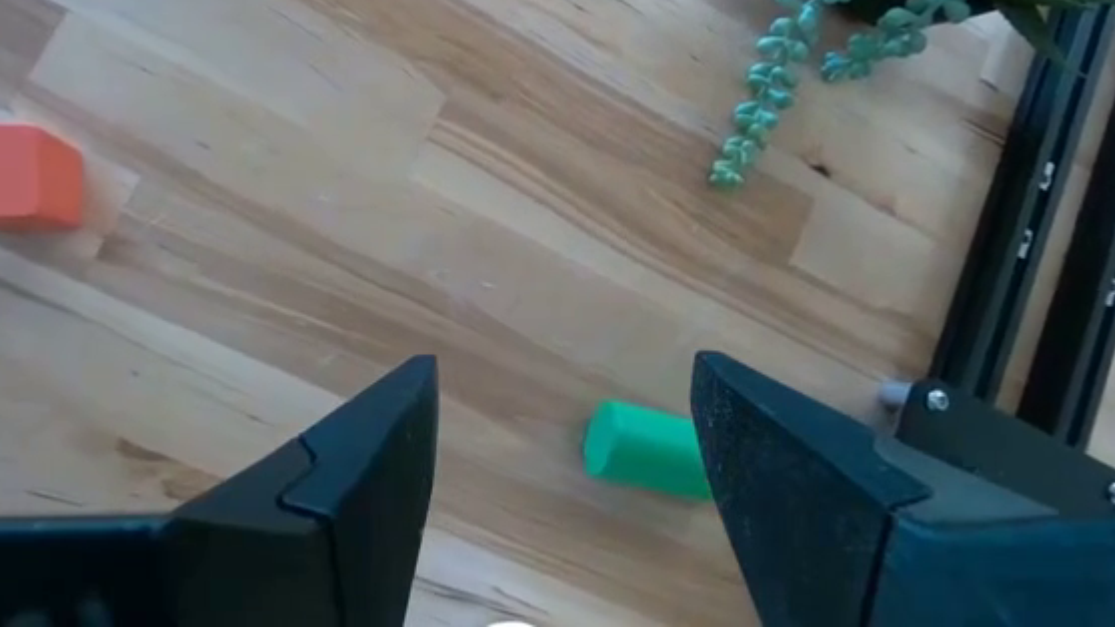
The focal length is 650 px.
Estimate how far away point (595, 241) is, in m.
0.28
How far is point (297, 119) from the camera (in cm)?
25.4
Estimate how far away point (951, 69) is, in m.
0.32
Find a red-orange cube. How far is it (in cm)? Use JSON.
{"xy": [7, 169], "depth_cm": 20.4}
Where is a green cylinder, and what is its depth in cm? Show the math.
Position in the image: (643, 455)
Opposite edges: (642, 488), (659, 412)
Span in the image = sqrt((659 - 642)^2 + (488 - 412)^2) = 78 px
True span: about 3.0 cm
Distance = focal length * true span / span in the image = 650 * 3.0 / 78 = 25.0 cm
